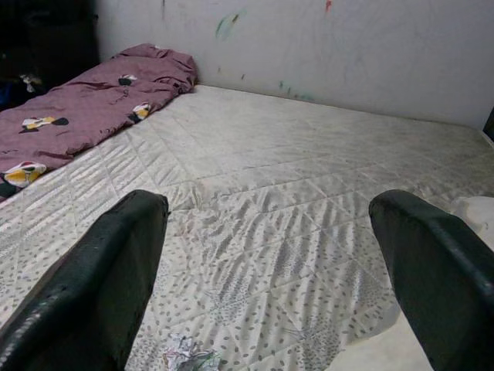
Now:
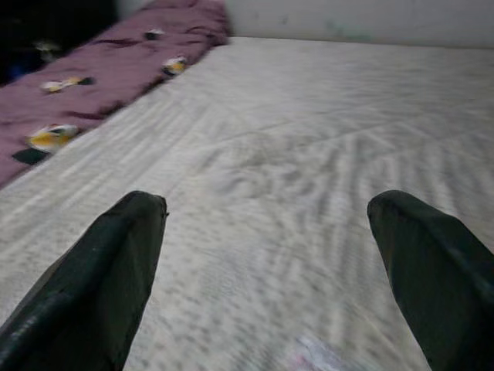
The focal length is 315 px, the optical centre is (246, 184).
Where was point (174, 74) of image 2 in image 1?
[139, 120]
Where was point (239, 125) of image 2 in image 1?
[181, 173]
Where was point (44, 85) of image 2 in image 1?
[22, 121]
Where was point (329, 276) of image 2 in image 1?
[212, 297]
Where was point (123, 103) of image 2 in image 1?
[89, 146]
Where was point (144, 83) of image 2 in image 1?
[110, 127]
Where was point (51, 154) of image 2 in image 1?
[21, 188]
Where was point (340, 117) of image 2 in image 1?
[263, 172]
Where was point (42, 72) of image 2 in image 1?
[22, 108]
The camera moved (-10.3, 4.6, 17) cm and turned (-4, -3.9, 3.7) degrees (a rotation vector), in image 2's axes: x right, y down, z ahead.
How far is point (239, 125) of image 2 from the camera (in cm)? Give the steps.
In image 1: (181, 173)
Lens distortion: small
Corrected for the turn = (181, 173) rotated by (4, 3.9, -3.7) degrees = (202, 155)
Shift in x = 202 − 239 = -37 px
Pixels from centre = 202 − 246 = -44 px
Depth = (focal length × move right − pixels from centre × move ahead) / shift = (315 × (-10.3) − (-44) × 17) / (-37) = (-3244.5 − (-748)) / (-37) = -2496.5 / (-37) = 67.5 cm
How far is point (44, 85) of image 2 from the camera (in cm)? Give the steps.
In image 1: (22, 121)
Lens distortion: small
Corrected for the turn = (22, 121) rotated by (4, 3.9, -3.7) degrees = (46, 115)
Shift in y = 115 − 85 = 30 px
Pixels from centre = 115 − 184 = -69 px
Depth = (focal length × move down − pixels from centre × move ahead) / shift = (315 × 4.6 − (-69) × 17) / 30 = (1449 − (-1173)) / 30 = 2622 / 30 = 87.4 cm
